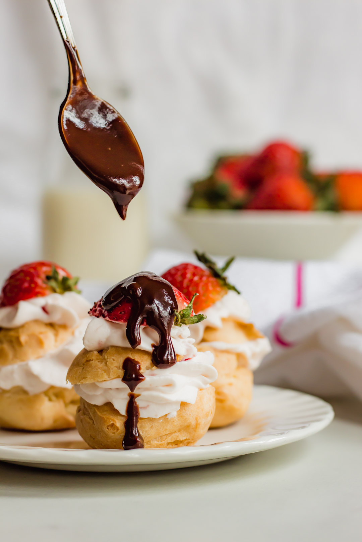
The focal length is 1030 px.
Can you tell me which is farther away, the whipped cream near (157, 387) or the strawberry stem near (216, 269)? Answer in a sentence.
The farther one is the strawberry stem.
what depth is the strawberry near (127, 309) at
(in millimetres) Answer in a sentence.
It's roughly 427mm from the lens.
How wide is the golden brown pastry near (142, 372) where the fingers would close on it? (in millimetres) Tell me briefly.
Somewhere near 61mm.
The strawberry stem near (216, 269) or the whipped cream near (157, 387): which one's larger? Answer in a sentence.
The whipped cream is larger.
Estimate the physical length of the strawberry near (127, 309) from the picture. (in millimetres) Answer in a sentence.
I make the strawberry near (127, 309) about 48mm.
